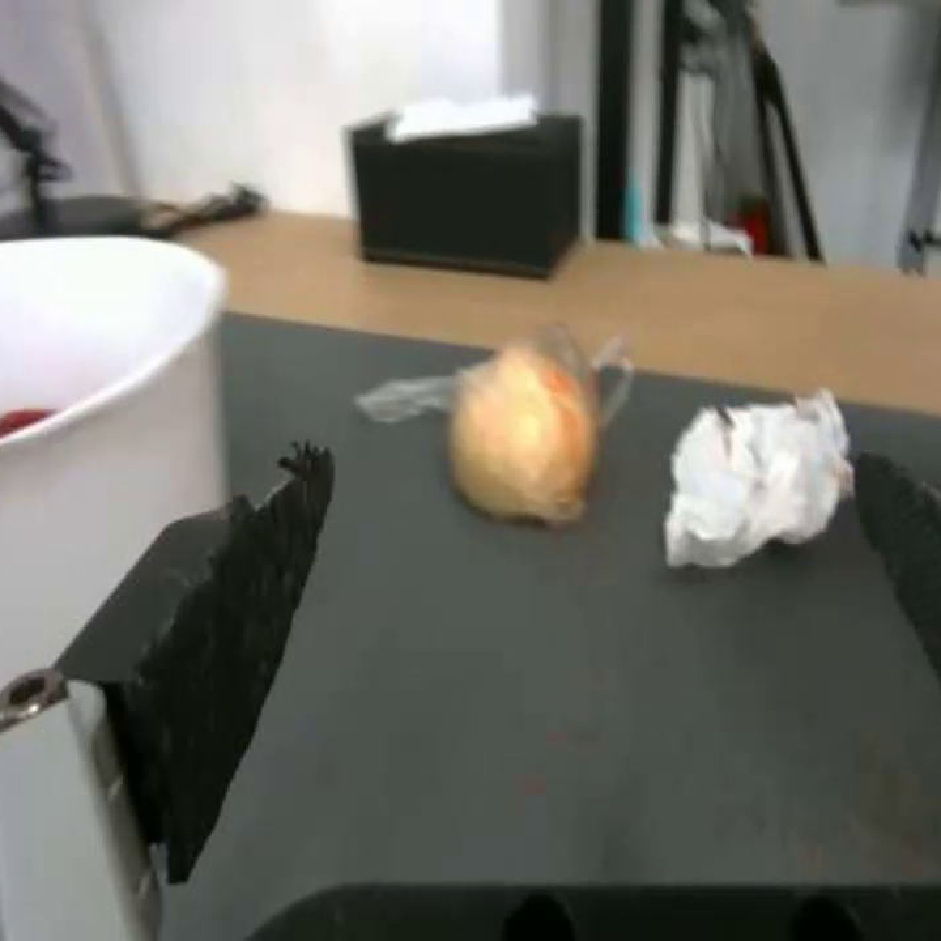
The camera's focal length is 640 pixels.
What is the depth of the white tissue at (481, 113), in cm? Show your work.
Real span ≈ 14.0 cm
Edge pixels: (390, 123), (536, 108)
Apparent span = √((536 - 390)² + (123 - 108)²) = 147 px
Depth = focal length × real span / apparent span = 640 × 14.0 / 147 = 61.0 cm
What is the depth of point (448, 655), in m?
0.254
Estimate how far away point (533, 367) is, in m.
0.319
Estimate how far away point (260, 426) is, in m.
0.400
